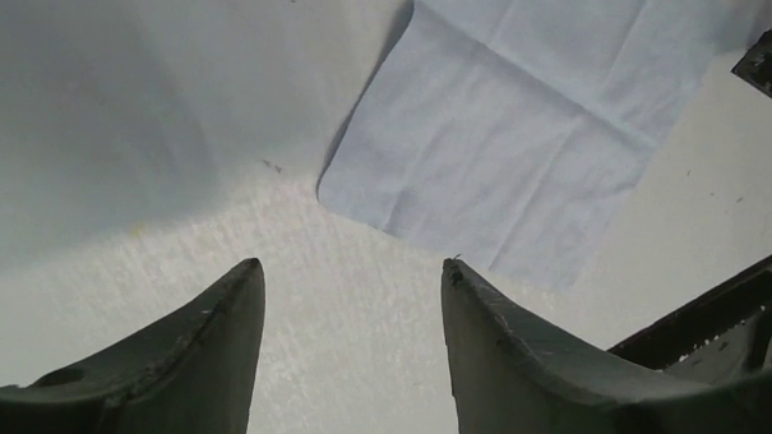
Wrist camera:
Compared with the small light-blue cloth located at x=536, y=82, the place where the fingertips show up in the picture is lower.
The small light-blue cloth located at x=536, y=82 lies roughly 4 inches from the fingertips.
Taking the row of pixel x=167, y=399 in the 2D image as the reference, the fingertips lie above it.
